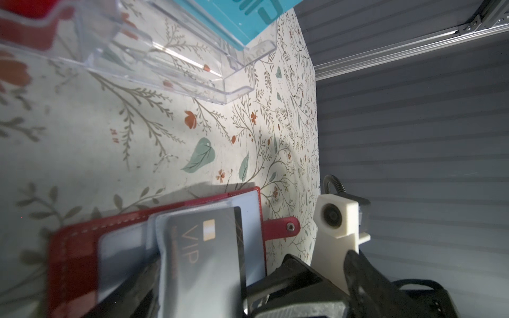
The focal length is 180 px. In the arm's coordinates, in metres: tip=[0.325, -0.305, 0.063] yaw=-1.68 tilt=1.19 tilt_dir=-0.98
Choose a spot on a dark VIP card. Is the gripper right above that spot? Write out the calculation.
Dark VIP card: at (203, 253)
Spot straight below the gripper: (202, 253)
Error right in the picture ≈ 0.002 m
Error up in the picture ≈ -0.001 m
Picture right, in the arm's axes = (cos(yaw), sin(yaw)) = (cos(-1.68), sin(-1.68)) = (-0.109, -0.994)
Picture up, in the arm's axes = (-sin(yaw), cos(yaw)) = (0.994, -0.109)
Move = error right × picture right + error up × picture up = 0.002 × (-0.109, -0.994) + (-0.001) × (0.994, -0.109) = (-0.001, -0.002) m
Goal = tip + move = (0.325, -0.305) + (-0.001, -0.002) = (0.324, -0.307) m
Distance to move = √((-0.001)² + (-0.002)²) = 0.002 m
Lined up (within 0.02 m)? 0.002 < 0.02, so yes
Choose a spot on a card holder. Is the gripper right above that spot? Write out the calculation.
Card holder: at (77, 248)
Spot straight below the gripper: (202, 253)
Error right in the picture ≈ -0.055 m
Error up in the picture ≈ 0.014 m
Picture right, in the arm's axes = (cos(yaw), sin(yaw)) = (cos(-1.68), sin(-1.68)) = (-0.109, -0.994)
Picture up, in the arm's axes = (-sin(yaw), cos(yaw)) = (0.994, -0.109)
Move = error right × picture right + error up × picture up = -0.055 × (-0.109, -0.994) + 0.014 × (0.994, -0.109) = (0.020, 0.053) m
Goal = tip + move = (0.325, -0.305) + (0.020, 0.053) = (0.345, -0.252) m
Distance to move = √(0.020² + 0.053²) = 0.057 m
Lined up (within 0.02 m)? 0.057 ≥ 0.02, so no
